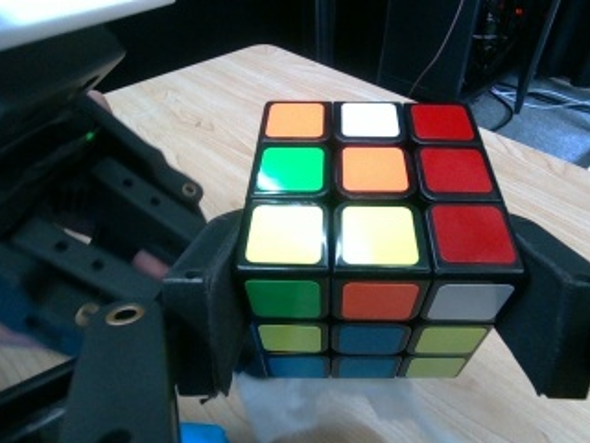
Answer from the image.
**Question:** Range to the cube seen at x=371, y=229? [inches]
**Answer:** Around 2.9 in.

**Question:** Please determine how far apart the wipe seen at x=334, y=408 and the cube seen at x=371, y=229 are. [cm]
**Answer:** Around 15.8 cm.

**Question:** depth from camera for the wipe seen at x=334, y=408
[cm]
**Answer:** Estimated at 20.1 cm.

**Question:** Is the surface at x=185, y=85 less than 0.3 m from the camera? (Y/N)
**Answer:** N.

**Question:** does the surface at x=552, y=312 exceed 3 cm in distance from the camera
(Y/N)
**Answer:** Y.

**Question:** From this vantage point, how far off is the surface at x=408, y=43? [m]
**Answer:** The depth is 1.428 m.

